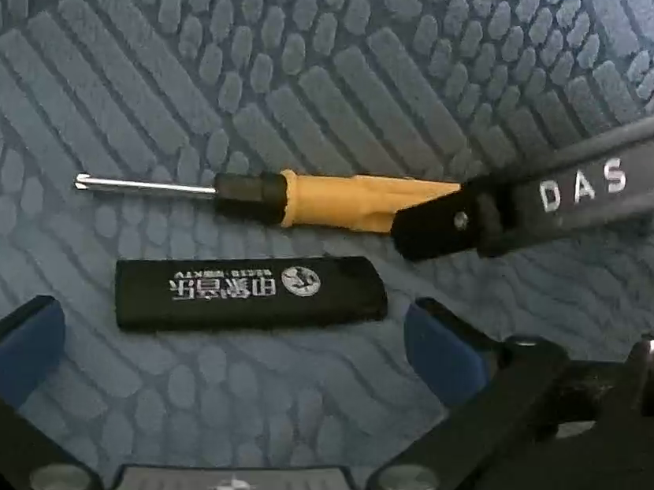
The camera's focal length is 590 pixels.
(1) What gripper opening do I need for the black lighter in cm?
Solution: 2.2 cm
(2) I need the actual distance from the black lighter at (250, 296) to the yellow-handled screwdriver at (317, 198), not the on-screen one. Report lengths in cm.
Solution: 4.3 cm
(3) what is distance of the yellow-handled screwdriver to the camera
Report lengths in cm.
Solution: 19.6 cm
